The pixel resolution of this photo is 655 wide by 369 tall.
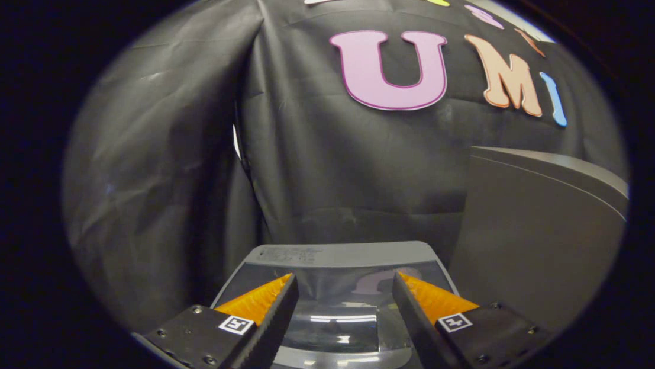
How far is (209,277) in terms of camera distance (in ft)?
0.993

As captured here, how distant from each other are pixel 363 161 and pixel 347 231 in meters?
0.173

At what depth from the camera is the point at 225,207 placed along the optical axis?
0.380m

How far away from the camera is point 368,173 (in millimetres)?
376

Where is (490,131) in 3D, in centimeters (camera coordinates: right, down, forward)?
(37.5, -15.6, 32.2)

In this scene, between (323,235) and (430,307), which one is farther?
(323,235)

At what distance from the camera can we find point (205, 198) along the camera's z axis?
32.9cm

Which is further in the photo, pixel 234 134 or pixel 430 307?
pixel 234 134

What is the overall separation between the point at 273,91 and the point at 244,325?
1.335 feet

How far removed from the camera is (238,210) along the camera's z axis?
39.5cm

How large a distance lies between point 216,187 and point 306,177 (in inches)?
7.58

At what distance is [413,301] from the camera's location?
86 mm

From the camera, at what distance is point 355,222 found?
0.400m

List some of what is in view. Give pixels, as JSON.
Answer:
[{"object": "tall grey panel", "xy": [529, 233]}]

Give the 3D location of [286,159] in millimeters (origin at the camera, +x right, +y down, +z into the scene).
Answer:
(-82, -57, 379)

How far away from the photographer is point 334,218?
40.0 centimetres

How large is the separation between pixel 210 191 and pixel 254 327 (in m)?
0.352
